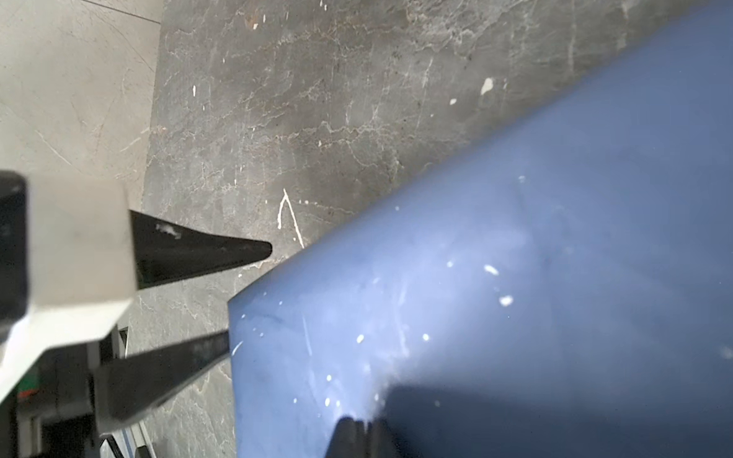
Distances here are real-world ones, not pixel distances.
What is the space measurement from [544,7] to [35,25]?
1.946 ft

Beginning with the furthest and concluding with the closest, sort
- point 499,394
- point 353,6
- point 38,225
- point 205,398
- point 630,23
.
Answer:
1. point 205,398
2. point 353,6
3. point 630,23
4. point 38,225
5. point 499,394

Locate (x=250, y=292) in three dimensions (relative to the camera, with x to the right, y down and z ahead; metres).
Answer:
(-0.039, 0.019, 0.141)

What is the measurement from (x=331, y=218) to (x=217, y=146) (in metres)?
0.175

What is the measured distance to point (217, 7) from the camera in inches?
14.04

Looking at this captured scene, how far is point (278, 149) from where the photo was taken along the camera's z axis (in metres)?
0.276

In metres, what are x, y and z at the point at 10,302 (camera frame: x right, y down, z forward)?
(-0.076, 0.014, 0.091)

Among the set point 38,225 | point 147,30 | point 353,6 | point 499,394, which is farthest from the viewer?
point 147,30

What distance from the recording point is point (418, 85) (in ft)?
0.603

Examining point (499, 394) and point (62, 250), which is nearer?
point (499, 394)

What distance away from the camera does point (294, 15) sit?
26.4 centimetres

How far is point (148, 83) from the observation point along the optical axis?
575mm

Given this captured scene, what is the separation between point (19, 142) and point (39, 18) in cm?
14.2

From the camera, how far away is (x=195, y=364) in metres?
0.202

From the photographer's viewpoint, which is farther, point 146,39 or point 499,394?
point 146,39

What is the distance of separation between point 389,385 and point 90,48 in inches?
24.07

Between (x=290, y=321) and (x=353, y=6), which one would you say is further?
(x=353, y=6)

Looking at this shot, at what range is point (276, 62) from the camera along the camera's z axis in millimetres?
279

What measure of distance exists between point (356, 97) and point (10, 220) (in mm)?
155

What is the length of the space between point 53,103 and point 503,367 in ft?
2.071

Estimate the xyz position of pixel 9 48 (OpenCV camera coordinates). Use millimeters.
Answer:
(-417, -198, 479)

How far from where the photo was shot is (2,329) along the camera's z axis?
9.1cm

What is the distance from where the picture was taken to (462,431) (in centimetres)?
8.3
